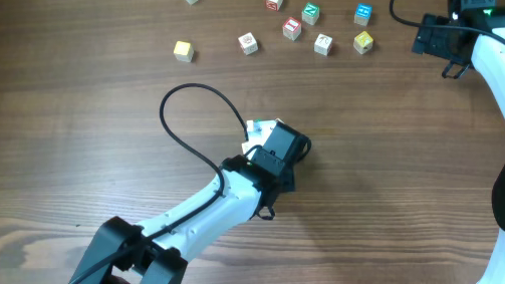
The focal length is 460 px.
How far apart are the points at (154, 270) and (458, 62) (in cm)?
60.6
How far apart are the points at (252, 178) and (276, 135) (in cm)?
9.5
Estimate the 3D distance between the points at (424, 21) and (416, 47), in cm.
4.6
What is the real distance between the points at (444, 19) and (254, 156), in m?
0.402
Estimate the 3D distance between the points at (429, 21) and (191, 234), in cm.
56.6
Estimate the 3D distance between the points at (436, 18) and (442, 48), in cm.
5.2
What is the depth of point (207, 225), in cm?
51.0
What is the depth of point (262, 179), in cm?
62.2
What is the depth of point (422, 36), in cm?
81.2
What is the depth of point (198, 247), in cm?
50.7
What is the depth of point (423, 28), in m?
0.809
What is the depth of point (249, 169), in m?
0.630
